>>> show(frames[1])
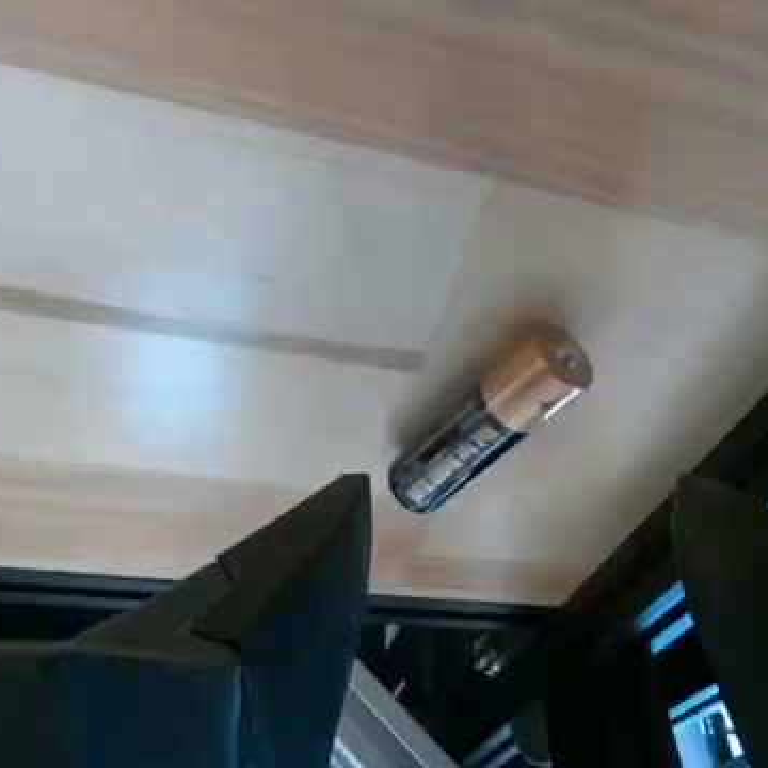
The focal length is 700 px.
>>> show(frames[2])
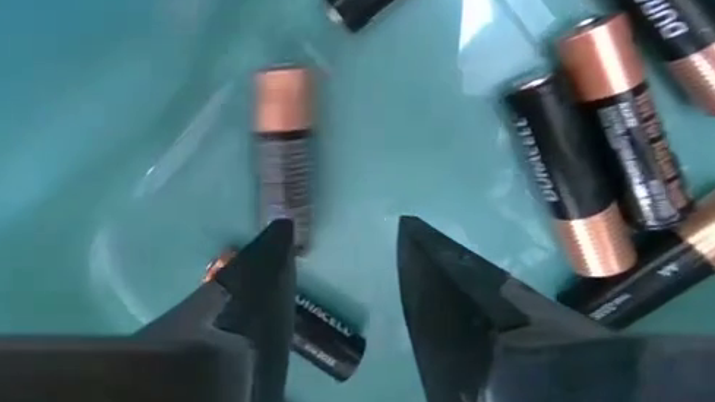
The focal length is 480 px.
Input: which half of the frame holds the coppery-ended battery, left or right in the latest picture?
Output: right
